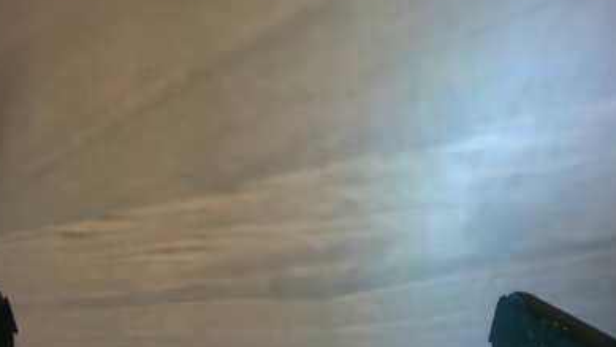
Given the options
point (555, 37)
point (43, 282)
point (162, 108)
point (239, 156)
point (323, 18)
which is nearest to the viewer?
point (555, 37)

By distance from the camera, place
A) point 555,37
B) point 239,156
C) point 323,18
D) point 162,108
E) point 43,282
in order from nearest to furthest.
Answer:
point 555,37
point 323,18
point 239,156
point 162,108
point 43,282

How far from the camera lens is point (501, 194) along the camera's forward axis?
32.8cm

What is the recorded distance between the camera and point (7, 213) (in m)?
0.54

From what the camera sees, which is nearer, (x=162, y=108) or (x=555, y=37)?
(x=555, y=37)

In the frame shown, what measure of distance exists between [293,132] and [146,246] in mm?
175

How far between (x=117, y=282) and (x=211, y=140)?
166 millimetres

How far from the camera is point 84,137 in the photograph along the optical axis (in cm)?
48.6

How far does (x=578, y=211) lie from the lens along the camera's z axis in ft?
1.02

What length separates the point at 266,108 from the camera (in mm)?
397

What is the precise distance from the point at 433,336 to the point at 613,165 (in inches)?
5.80

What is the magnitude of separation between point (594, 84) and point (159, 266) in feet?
1.15

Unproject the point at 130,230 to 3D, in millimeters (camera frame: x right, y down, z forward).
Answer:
(-162, 52, 459)

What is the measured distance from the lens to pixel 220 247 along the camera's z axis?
41.6 centimetres

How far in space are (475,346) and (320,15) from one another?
0.802 feet

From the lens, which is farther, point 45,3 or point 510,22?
point 45,3

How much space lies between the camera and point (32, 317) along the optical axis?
0.52m

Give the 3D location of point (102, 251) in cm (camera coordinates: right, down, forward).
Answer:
(-19.5, 7.3, 47.4)

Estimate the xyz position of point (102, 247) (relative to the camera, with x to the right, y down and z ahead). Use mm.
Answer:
(-195, 71, 474)

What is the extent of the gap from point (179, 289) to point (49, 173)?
19.9 centimetres

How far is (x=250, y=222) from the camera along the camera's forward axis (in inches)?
15.92

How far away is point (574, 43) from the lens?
310mm

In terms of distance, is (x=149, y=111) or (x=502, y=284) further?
(x=149, y=111)
